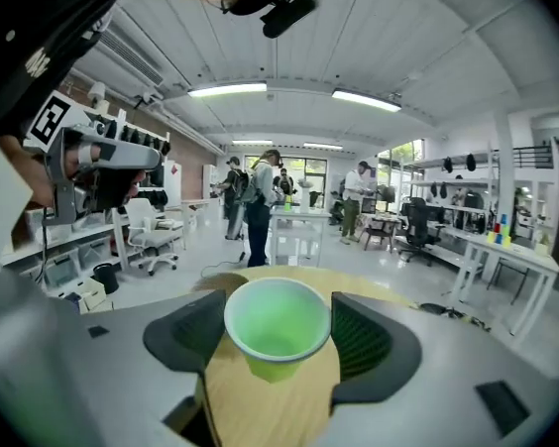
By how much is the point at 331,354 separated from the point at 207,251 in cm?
242.5

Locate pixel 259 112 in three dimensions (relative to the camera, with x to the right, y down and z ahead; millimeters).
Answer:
(-505, -2768, 3182)

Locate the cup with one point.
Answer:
(276, 329)

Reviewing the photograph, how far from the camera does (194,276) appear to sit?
1.583 m

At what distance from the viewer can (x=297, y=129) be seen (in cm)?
386.5

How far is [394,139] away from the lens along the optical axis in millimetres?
3625

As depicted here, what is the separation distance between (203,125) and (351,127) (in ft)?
14.154

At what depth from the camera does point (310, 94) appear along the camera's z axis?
2.377 meters

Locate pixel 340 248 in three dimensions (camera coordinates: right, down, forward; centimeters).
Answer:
(106.2, 43.6, 248.5)

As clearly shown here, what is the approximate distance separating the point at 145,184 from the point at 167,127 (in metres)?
1.991

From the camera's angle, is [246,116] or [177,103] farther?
[246,116]

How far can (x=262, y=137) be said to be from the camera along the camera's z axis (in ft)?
14.668

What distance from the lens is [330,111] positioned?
2.942 metres

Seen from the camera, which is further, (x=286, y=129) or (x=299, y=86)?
(x=286, y=129)

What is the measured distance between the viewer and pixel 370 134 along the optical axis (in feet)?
12.549

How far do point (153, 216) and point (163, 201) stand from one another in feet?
1.535

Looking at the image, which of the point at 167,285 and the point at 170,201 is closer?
the point at 167,285

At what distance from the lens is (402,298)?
285 millimetres
